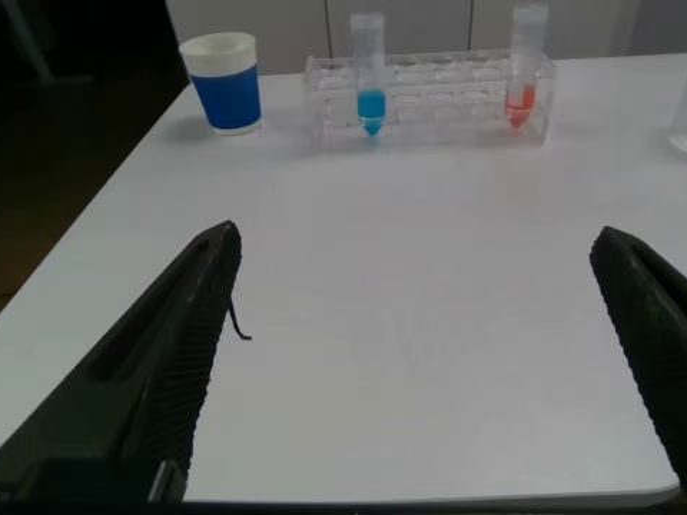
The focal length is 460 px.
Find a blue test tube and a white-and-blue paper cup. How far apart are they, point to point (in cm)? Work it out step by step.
Blue test tube: pixel (367, 22), depth ≈ 41.4 cm
White-and-blue paper cup: pixel (219, 55), depth ≈ 45.1 cm
Gap across the image ≈ 14.5 cm
Depth gap = 45.1 - 41.4 = 3.7 cm
Total distance = sqrt(gap across the image^2 + depth gap^2) = sqrt(14.5^2 + 3.7^2) = 15.0 cm
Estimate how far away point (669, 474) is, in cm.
21.8
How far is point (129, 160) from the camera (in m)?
0.481
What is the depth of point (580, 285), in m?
0.314
